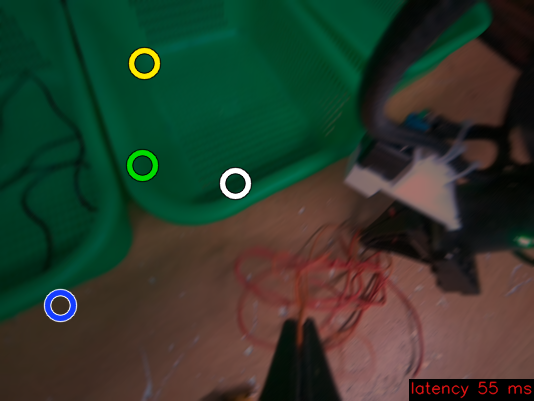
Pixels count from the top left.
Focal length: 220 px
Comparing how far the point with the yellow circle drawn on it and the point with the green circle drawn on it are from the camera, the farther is the point with the yellow circle drawn on it.
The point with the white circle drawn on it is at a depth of 31 centimeters.
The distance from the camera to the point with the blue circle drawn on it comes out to 27 centimeters.
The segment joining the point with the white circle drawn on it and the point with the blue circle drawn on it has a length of 22 centimeters.
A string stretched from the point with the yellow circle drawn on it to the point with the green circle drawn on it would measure 25 centimeters.
